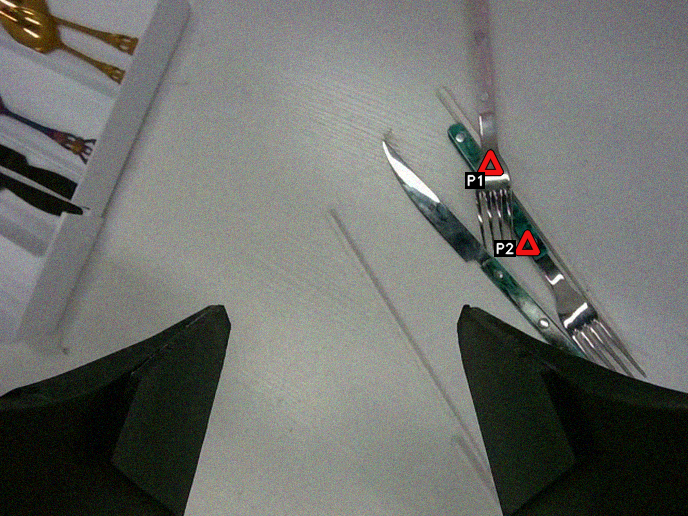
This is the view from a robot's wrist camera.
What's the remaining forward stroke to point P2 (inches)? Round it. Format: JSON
{"answer_in": 5}

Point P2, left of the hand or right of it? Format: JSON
{"answer": "right"}

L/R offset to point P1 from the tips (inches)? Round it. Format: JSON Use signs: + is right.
{"right_in": 4}

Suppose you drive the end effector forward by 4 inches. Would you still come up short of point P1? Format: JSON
{"answer": true}

